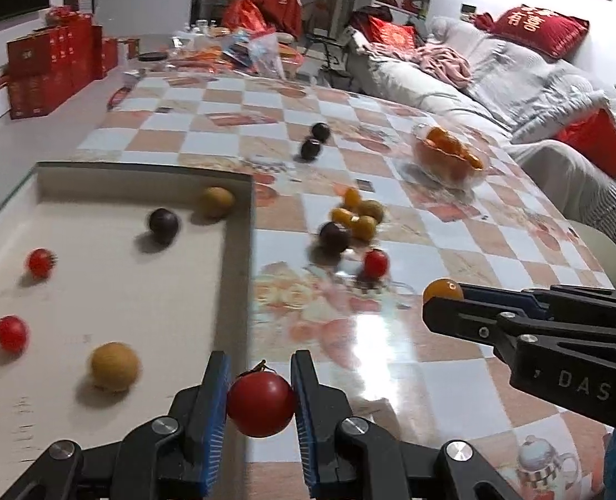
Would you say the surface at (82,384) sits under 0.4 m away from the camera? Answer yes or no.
yes
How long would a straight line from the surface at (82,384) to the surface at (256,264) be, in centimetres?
The distance from the surface at (82,384) to the surface at (256,264) is 15.0 cm.
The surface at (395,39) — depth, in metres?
The camera sees the surface at (395,39) at a depth of 2.384 m.
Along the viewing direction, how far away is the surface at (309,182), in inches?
The surface at (309,182) sits 14.3 in from the camera.
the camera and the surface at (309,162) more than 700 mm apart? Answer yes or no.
no
